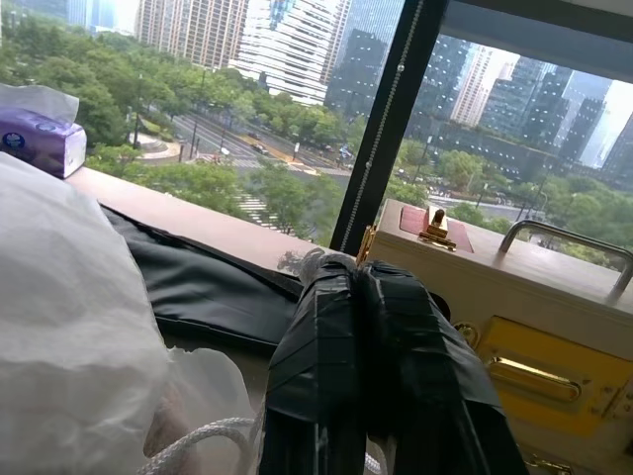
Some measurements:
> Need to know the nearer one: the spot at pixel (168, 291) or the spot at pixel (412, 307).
the spot at pixel (412, 307)
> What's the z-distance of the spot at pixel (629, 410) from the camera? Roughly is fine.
around 31 cm
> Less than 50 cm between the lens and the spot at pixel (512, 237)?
yes
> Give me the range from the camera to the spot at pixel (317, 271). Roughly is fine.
around 8 cm
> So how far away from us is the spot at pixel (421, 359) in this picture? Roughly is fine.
around 6 cm
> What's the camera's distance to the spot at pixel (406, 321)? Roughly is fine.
around 7 cm
